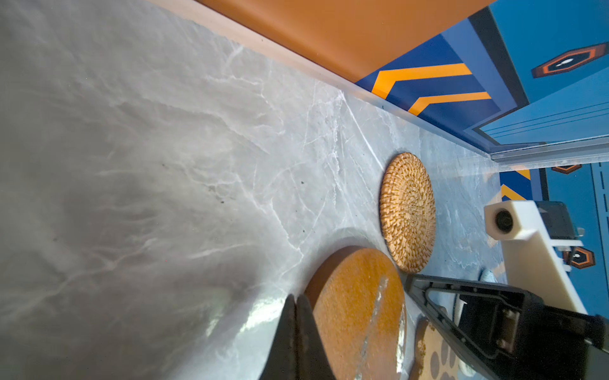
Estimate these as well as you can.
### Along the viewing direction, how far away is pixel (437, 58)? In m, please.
0.178 metres

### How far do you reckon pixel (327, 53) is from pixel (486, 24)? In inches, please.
4.3 inches

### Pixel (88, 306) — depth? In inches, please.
2.7 inches

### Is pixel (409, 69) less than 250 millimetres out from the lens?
yes

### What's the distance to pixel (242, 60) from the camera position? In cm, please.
11.0 centimetres

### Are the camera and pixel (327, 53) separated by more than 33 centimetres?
no

